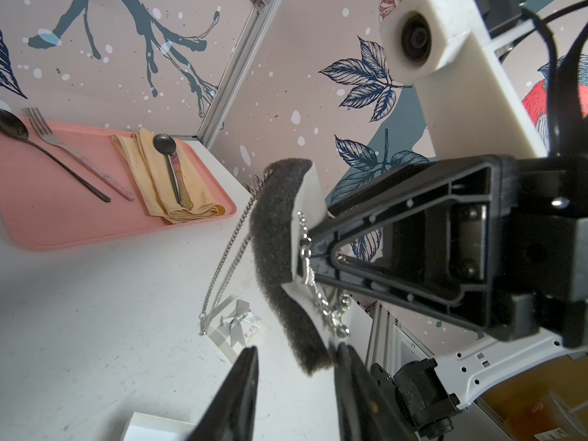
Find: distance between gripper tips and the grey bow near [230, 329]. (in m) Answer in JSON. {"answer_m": 0.317}
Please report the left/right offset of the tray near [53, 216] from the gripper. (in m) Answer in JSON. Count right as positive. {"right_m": -0.345}
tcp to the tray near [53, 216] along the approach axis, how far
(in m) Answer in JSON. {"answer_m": 0.252}
